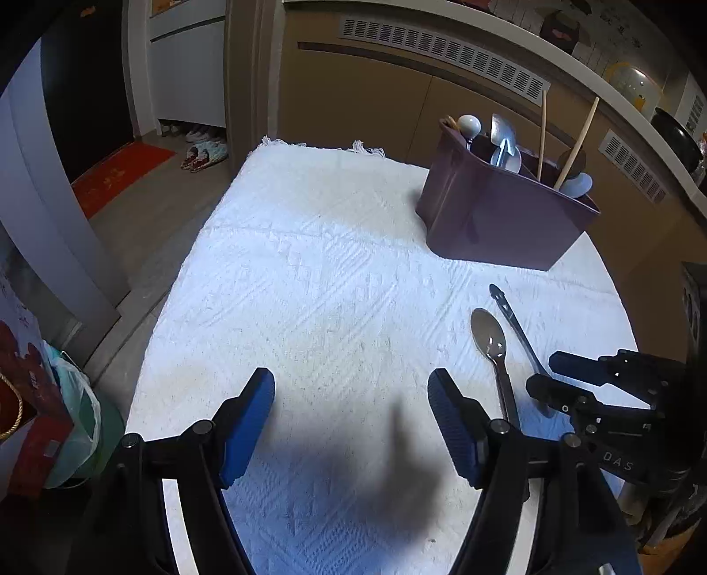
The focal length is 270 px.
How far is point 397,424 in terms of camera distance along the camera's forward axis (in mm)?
159

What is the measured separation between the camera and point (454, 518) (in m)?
0.125

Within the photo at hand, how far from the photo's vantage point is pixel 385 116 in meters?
0.672

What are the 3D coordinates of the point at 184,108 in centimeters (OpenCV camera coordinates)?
(-102.4, -117.7, 111.4)

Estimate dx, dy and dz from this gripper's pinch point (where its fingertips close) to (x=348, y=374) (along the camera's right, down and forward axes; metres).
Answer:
(-0.002, 0.013, 0.042)

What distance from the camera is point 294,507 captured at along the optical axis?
0.121m

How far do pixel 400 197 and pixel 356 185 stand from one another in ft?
0.167

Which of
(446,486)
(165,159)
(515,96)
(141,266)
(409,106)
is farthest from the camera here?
(165,159)

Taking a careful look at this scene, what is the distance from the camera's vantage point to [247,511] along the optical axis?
11.3cm

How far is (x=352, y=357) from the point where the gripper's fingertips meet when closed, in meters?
0.049

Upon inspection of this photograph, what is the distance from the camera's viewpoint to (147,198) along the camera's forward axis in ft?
3.140

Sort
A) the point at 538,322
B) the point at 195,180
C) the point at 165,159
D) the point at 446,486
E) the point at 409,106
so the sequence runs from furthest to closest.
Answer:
the point at 165,159 > the point at 195,180 > the point at 409,106 > the point at 538,322 > the point at 446,486

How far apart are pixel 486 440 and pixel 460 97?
30.69 inches

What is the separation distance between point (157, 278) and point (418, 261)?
2.873 feet

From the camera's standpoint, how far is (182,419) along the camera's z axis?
136 mm

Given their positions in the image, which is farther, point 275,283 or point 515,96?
point 515,96

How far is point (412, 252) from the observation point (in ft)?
0.789

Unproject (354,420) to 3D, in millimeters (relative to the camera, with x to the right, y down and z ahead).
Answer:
(1, 73, 156)

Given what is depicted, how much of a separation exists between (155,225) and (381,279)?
3.600 ft

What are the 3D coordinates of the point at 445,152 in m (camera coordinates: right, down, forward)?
(0.082, -0.130, 0.203)

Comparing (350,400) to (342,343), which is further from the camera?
(342,343)

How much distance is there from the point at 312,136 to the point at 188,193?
621mm

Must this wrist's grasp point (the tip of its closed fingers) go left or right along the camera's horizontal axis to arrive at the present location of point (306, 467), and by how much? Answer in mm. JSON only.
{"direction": "left", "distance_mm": 26}

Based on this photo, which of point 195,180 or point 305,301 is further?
point 195,180

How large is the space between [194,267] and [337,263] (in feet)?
0.395

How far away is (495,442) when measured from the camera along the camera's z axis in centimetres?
6.8

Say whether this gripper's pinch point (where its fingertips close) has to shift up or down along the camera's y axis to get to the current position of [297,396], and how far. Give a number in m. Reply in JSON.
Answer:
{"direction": "down", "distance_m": 0.025}
